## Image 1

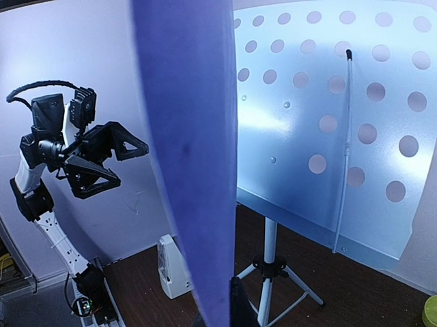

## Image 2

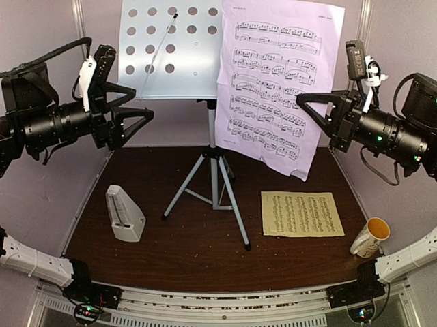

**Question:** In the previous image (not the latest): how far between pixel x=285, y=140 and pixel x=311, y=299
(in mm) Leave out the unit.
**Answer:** 558

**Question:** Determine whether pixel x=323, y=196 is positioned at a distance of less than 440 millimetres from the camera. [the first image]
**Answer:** Yes

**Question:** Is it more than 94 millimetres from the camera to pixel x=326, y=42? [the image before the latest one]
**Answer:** Yes

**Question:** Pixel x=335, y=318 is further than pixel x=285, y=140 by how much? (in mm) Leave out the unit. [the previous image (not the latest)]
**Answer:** 230

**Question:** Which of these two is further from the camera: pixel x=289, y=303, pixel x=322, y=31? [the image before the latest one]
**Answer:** pixel x=289, y=303

